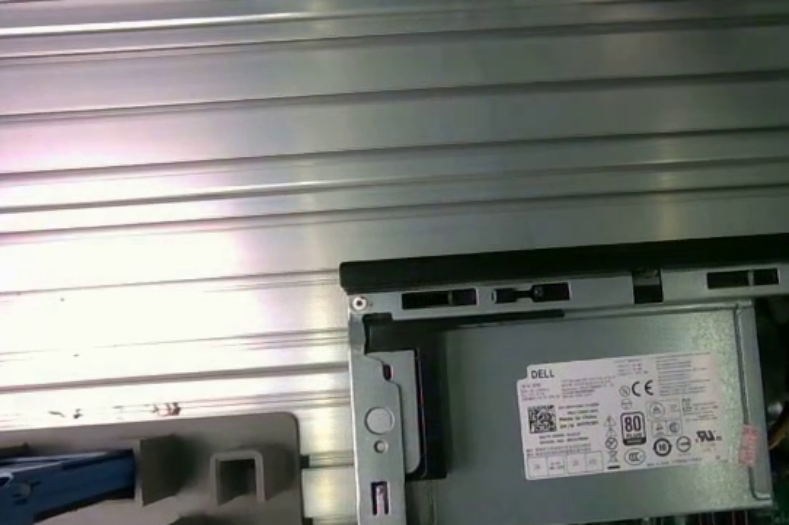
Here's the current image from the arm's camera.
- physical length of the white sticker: 7.7 cm
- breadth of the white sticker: 4.2 cm
